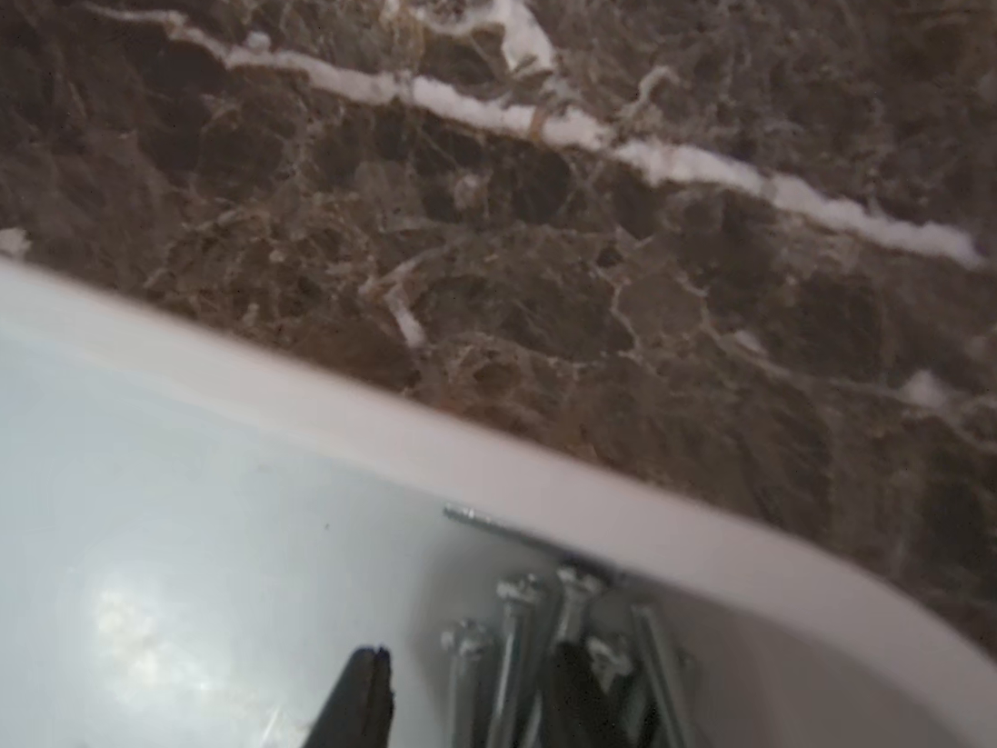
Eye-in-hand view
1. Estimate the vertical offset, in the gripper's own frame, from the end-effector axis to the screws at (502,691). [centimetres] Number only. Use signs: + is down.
+1.2
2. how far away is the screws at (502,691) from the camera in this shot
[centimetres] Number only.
10.7
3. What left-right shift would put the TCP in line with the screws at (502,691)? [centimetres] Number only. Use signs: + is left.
-0.7
